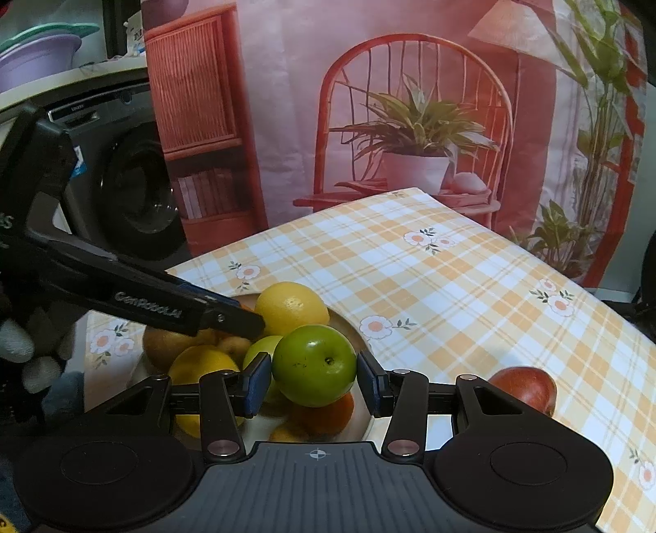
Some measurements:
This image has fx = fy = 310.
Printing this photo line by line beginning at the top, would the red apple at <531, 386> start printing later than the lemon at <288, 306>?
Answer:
yes
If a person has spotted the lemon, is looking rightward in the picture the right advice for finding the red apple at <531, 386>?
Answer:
yes
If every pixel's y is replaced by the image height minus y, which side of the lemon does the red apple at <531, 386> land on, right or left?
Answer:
right
